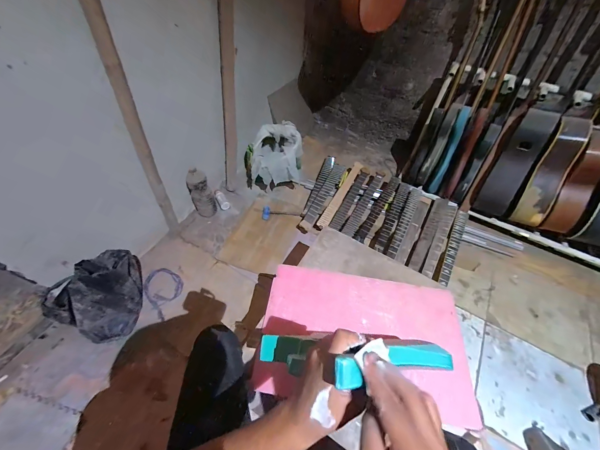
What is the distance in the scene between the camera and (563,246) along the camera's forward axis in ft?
4.409

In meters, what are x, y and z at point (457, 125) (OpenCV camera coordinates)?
(0.755, -0.474, 1.221)

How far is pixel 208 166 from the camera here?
1.403 metres

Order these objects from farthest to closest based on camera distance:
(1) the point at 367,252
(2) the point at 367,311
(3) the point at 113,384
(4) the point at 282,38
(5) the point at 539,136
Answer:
(4) the point at 282,38 → (5) the point at 539,136 → (3) the point at 113,384 → (1) the point at 367,252 → (2) the point at 367,311

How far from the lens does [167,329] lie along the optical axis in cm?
106.9

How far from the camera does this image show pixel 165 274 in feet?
3.928

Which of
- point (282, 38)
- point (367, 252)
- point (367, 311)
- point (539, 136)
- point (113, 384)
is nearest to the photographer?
point (367, 311)

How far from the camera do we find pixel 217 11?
3.531 ft

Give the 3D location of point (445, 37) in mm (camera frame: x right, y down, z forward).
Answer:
(733, -944, 1286)

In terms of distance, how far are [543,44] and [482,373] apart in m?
1.390

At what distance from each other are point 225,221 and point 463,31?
4.864ft

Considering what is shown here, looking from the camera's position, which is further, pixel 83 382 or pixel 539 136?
pixel 539 136

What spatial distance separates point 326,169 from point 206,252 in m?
0.836

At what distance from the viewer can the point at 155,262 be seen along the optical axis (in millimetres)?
1262

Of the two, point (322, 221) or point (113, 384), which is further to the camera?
point (322, 221)

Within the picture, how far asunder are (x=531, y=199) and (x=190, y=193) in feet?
5.364

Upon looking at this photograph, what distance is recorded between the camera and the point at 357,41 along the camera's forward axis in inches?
62.26

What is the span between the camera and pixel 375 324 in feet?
2.296

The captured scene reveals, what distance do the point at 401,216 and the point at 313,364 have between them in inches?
45.77

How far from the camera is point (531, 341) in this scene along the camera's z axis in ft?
3.548

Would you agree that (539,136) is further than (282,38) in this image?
No

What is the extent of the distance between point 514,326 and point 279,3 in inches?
78.16

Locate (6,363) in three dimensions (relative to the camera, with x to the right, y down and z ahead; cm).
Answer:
(-105.6, 49.8, 92.1)
